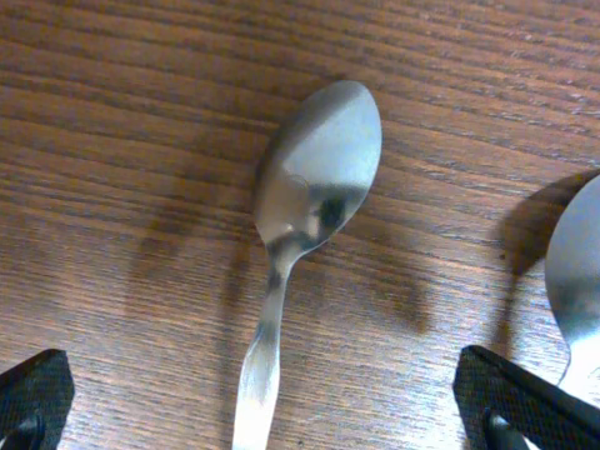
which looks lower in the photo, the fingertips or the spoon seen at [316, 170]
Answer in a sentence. In the photo, the fingertips appear lower than the spoon seen at [316, 170].
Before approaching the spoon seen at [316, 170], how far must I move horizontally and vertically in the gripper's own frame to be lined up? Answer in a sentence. Aligning the claw with the spoon seen at [316, 170] in the tool frame takes 1.3 cm to the right and 4.2 cm up.
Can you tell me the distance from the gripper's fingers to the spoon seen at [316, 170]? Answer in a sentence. The fingertips are 4.8 cm from the spoon seen at [316, 170].
